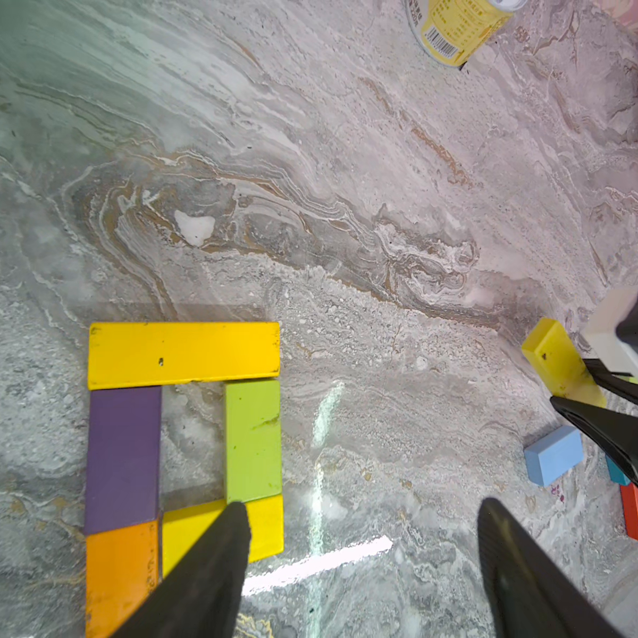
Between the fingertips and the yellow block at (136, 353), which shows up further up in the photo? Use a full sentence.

In the photo, the yellow block at (136, 353) appears further up.

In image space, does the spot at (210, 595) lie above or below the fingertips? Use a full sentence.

The spot at (210, 595) appears below the fingertips in the photo.

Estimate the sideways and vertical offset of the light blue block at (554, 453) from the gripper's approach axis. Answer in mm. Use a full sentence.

The sideways and vertical offset from the gripper's axis to the light blue block at (554, 453) is 168 mm right and 157 mm down.

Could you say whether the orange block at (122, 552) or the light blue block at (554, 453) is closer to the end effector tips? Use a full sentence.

Between the light blue block at (554, 453) and the orange block at (122, 552), the end-of-arm tool is nearest to the orange block.

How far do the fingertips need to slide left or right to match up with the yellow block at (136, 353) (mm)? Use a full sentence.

Compared with the fingertips, the yellow block at (136, 353) sits off to the side by 111 mm left.

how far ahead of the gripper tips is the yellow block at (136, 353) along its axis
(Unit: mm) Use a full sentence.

The approach depth from the fingertips to the yellow block at (136, 353) is about 86 mm.

